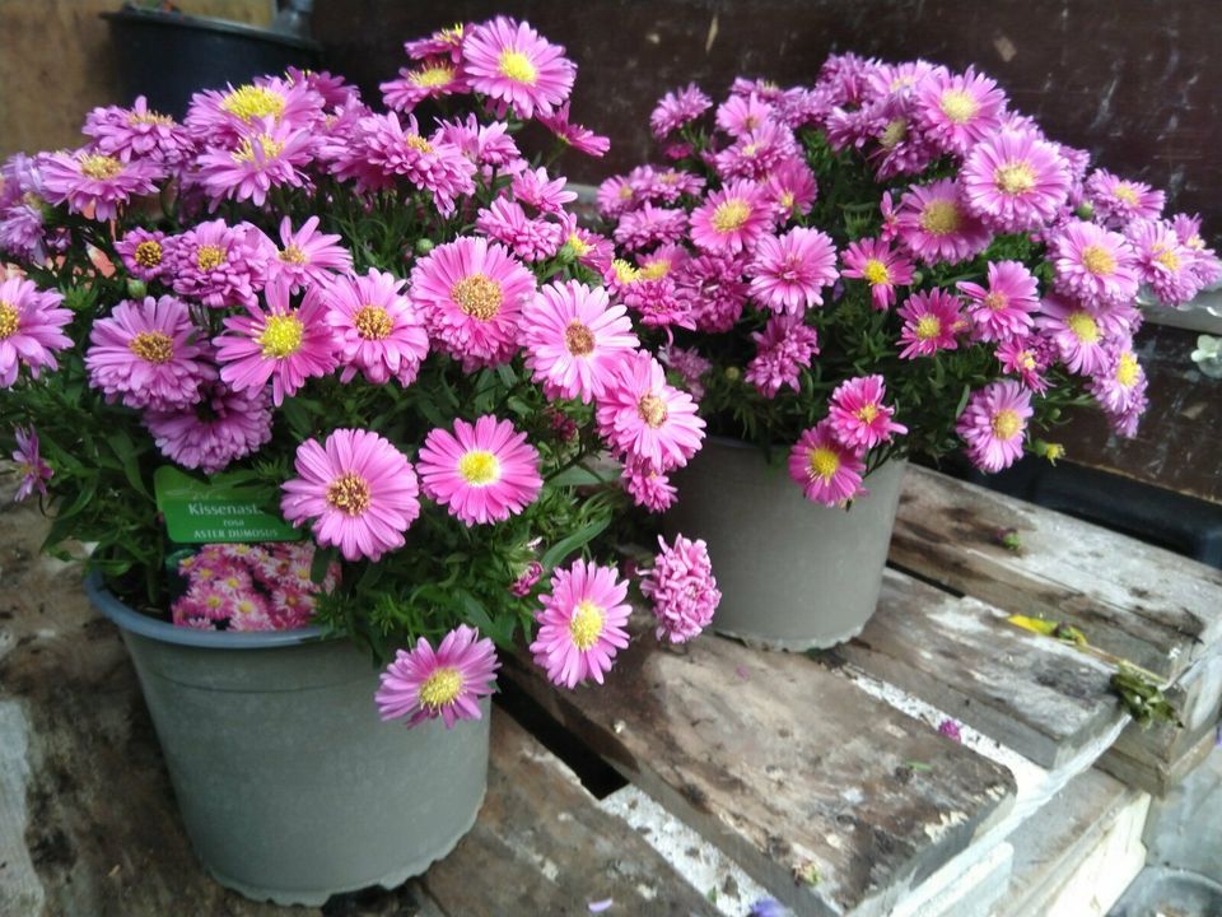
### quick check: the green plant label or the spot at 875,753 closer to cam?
green plant label

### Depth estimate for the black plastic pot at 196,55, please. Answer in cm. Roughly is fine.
134

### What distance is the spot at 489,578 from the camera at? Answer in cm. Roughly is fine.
50

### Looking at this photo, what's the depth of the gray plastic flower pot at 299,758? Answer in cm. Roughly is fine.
54

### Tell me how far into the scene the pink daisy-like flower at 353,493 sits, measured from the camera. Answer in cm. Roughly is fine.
45

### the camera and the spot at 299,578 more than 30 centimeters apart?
yes

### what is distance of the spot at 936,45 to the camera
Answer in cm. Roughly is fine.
87

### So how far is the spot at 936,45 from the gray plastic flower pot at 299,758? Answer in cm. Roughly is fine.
61

